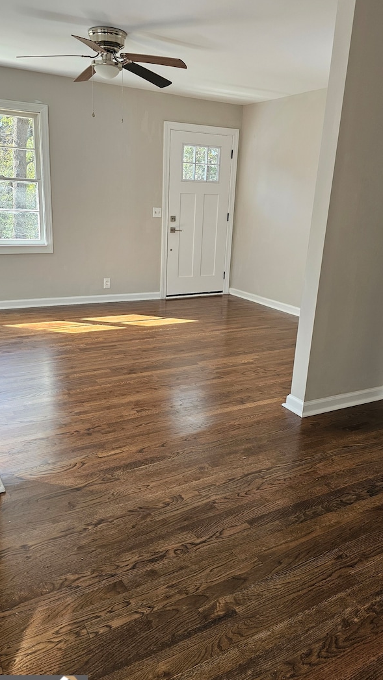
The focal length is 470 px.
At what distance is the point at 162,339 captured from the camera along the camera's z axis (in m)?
4.70

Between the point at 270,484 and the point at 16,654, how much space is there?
137 centimetres

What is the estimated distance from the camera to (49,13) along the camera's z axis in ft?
11.0

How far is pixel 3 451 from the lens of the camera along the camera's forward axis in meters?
2.58

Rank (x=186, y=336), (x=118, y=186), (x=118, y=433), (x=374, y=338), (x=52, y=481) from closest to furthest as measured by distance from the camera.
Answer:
1. (x=52, y=481)
2. (x=118, y=433)
3. (x=374, y=338)
4. (x=186, y=336)
5. (x=118, y=186)

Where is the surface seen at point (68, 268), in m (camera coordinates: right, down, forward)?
(-1.52, -0.89, 5.82)

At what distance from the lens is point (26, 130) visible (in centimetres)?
526

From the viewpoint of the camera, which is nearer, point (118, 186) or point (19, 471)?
point (19, 471)

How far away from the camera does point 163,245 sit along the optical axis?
21.0 feet

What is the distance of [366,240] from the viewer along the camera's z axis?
10.1 ft

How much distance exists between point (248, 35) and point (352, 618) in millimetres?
3901

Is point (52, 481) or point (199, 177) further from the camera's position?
point (199, 177)

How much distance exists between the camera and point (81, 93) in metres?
5.39

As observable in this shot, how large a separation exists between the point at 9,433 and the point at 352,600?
2.01 m

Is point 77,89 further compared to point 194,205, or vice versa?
point 194,205

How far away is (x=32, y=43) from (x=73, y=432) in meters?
3.44

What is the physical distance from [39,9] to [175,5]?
96 centimetres

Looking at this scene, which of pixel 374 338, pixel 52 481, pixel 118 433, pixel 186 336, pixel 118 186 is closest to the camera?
pixel 52 481

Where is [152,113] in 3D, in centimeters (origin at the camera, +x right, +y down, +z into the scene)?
(-49, -283, 588)

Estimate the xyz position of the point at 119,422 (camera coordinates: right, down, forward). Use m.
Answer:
(-0.46, 0.52, 2.97)

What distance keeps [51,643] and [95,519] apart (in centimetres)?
61

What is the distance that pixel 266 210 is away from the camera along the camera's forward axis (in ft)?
20.6

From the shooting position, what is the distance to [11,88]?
502 cm
